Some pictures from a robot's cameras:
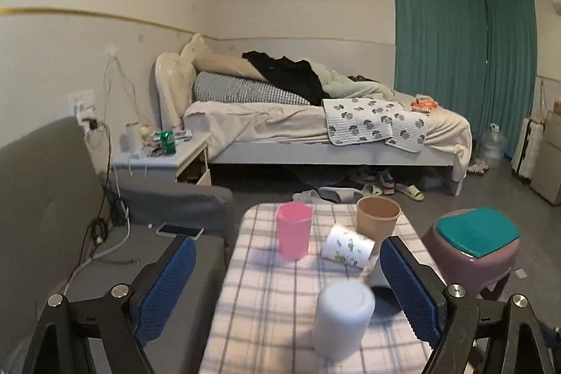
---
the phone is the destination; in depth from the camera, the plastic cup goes farther
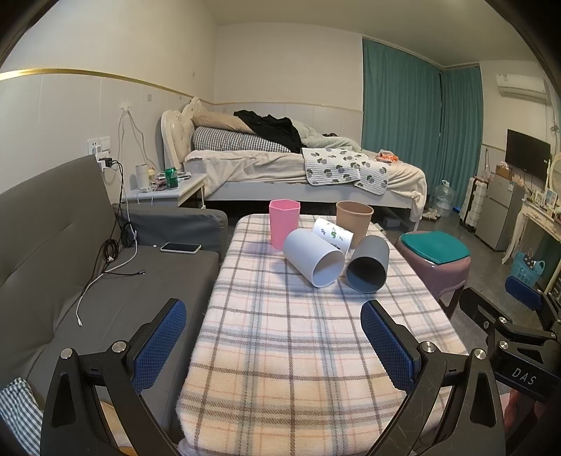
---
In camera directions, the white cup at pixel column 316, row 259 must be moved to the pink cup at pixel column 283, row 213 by 1.8 inches left, 3.2 inches up and 3.5 inches forward.
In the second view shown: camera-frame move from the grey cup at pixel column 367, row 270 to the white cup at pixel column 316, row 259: 4.6 inches left, 1.1 inches up and 2.4 inches back
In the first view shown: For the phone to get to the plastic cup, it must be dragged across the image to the right.
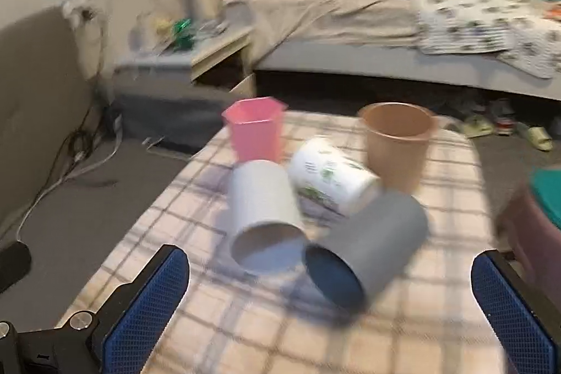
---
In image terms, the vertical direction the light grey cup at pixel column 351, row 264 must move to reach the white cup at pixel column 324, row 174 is up.
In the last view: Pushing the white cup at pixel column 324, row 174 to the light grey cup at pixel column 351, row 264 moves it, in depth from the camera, closer
